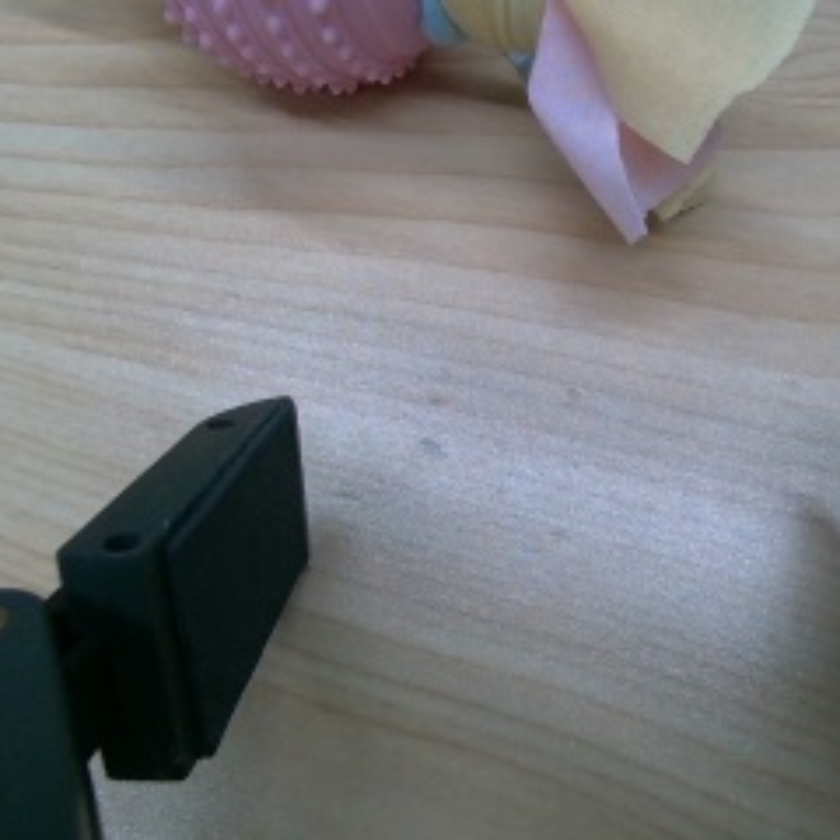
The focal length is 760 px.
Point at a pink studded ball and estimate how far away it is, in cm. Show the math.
Position in the image: (306, 43)
Opposite edges: (201, 47), (425, 47)
Size in the image = 425 − 201 = 224 px
Physical size ≈ 3.7 cm
Depth = focal length × physical size / size in the image = 760 × 3.7 / 224 = 12.6 cm
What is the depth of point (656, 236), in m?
0.128
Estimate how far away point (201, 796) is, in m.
0.088
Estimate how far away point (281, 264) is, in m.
0.125
